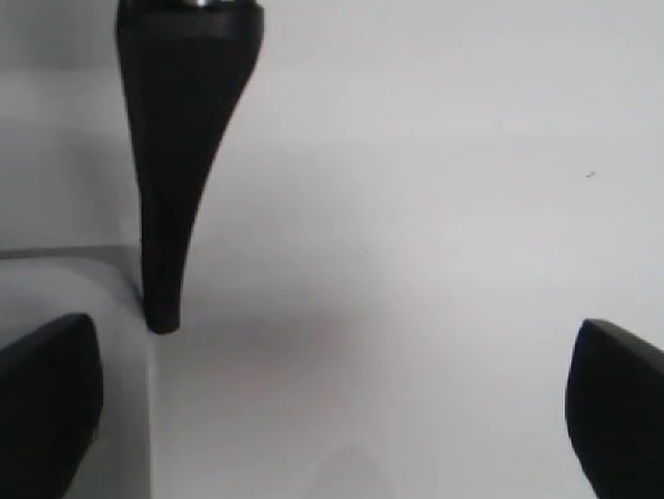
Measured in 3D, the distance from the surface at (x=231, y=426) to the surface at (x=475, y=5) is 16.8 cm.
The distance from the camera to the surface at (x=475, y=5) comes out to 23.0 cm.
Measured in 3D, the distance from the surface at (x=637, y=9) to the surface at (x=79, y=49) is 20.6 cm.
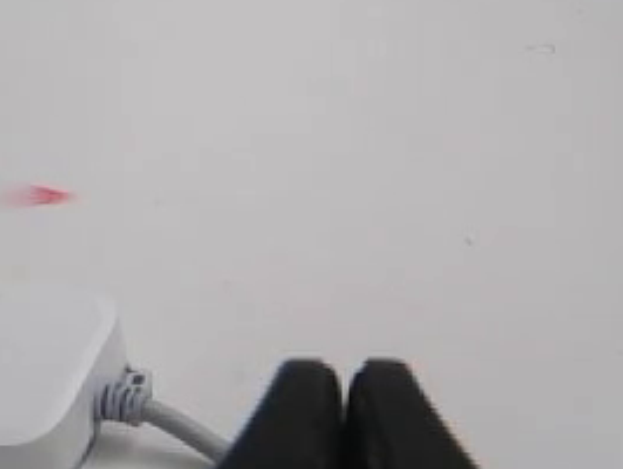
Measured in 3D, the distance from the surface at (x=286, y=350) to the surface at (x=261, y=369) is 1.2 cm.
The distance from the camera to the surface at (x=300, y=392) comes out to 10.9 cm.
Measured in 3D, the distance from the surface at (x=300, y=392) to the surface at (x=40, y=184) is 38.9 cm.
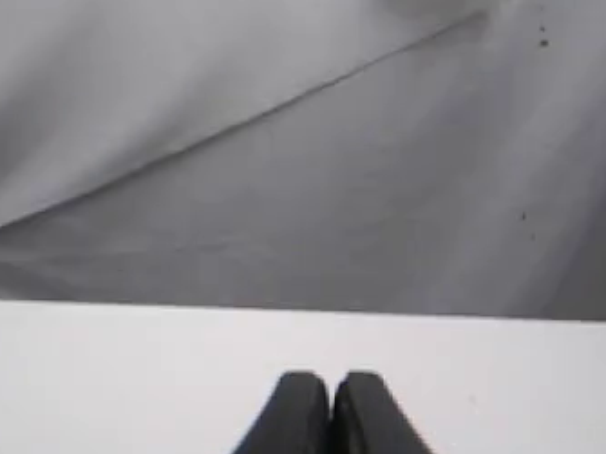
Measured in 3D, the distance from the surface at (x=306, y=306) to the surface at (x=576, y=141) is 45.6 cm.
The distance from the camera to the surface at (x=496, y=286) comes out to 130.5 cm.
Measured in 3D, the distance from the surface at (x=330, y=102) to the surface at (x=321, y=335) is 56.6 cm.
